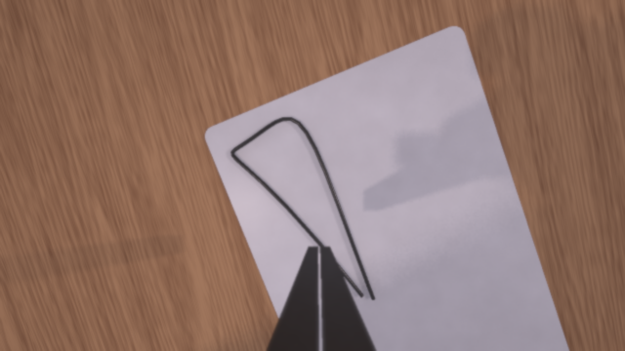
How far is the point at (454, 17) from the fingertips, broken down into sideways, up-down and forward-back? I need it in inches. Just the number. Count left and up and forward as positive.
Answer: [-3.9, 6.1, 2.4]
sideways offset the point at (285, 134) vs gripper
I need it in inches. Just the number. Positive means left.
Answer: 1.0
What's the planar correction from the current tool axis to the point at (369, 3)? I need it in inches. Just the number. Use signs: + is left and up.
Answer: [-1.5, 6.6]
